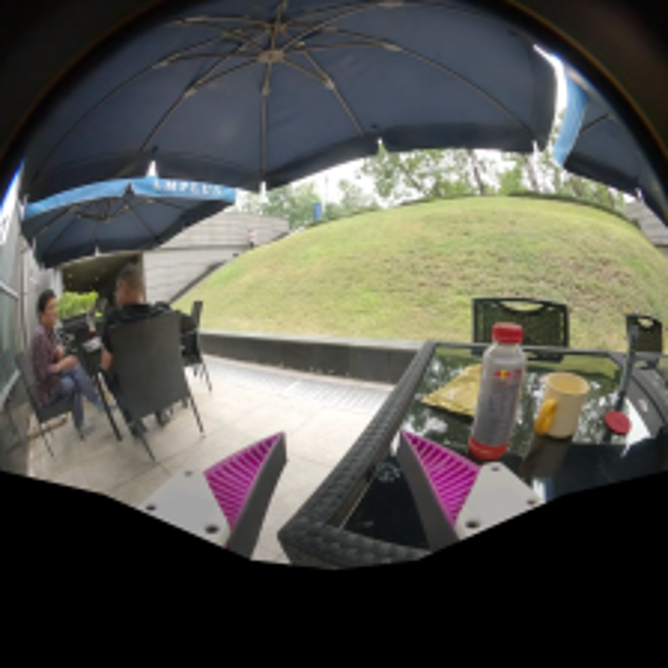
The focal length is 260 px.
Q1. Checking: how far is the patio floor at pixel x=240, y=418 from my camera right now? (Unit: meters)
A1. 1.76

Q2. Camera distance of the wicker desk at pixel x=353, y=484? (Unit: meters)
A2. 0.27

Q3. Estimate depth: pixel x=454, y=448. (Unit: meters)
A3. 0.32

